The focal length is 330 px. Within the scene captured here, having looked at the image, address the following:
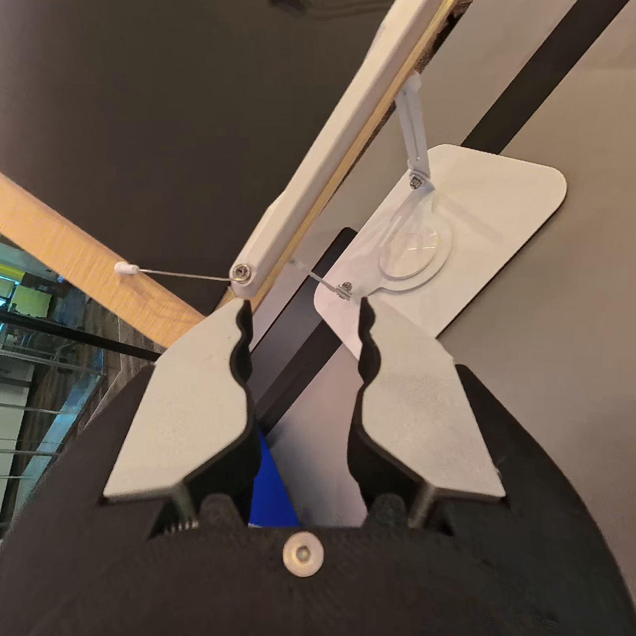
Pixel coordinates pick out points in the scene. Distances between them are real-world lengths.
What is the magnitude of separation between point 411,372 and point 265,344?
37.6cm

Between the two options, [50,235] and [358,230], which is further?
[358,230]

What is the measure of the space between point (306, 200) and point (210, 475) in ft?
0.533

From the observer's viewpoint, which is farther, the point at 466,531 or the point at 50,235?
the point at 50,235

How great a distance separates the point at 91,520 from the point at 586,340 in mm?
275

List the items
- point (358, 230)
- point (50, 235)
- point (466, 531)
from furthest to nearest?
point (358, 230) → point (50, 235) → point (466, 531)

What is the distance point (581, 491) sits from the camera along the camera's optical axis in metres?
0.197

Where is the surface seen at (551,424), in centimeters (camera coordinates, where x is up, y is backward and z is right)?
(-7.1, -21.8, 15.3)

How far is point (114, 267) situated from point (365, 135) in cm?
18.6

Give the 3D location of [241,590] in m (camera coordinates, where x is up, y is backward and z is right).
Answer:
(-0.038, -0.043, -0.011)

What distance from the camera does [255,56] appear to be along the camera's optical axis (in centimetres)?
19.9

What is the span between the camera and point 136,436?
0.225 feet

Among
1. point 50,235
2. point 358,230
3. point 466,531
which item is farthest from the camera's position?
point 358,230

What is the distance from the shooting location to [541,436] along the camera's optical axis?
0.718 feet

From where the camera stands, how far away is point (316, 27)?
19.4cm

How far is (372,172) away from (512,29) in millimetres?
190

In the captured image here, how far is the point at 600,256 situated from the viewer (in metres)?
0.235

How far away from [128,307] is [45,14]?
205mm

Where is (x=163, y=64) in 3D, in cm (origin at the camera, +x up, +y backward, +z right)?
(15.7, -20.5, -9.7)

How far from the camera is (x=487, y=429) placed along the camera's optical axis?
73 millimetres

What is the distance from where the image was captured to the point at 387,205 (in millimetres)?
384

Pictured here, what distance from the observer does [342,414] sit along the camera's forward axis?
1.070 feet
